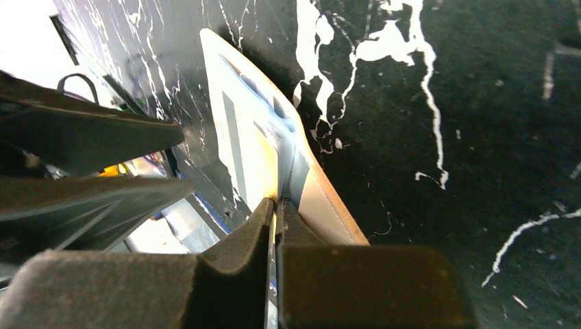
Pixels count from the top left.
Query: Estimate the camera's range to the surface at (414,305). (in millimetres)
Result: 30 mm
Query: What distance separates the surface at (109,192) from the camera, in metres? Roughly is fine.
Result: 0.13 m
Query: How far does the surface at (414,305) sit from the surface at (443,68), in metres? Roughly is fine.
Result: 0.07 m
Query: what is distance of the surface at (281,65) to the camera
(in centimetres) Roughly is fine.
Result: 13 cm
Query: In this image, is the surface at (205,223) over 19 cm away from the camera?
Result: yes
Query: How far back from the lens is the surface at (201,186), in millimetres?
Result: 330 mm
